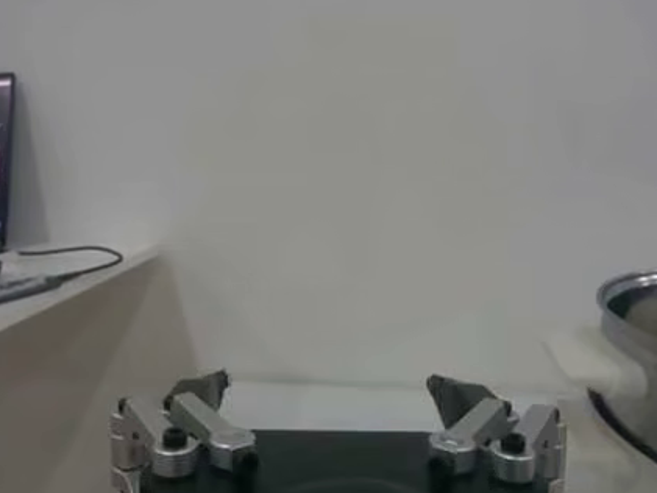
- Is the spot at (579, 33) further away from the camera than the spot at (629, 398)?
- yep
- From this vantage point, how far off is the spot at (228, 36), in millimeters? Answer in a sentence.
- Looking through the camera, the spot at (228, 36) is about 695 mm away.
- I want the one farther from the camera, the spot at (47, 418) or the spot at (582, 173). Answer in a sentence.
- Seen from the camera, of the spot at (47, 418) and the spot at (582, 173) the further one is the spot at (47, 418).
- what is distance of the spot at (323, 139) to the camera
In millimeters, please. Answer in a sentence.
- The spot at (323, 139) lies at roughly 693 mm from the camera.
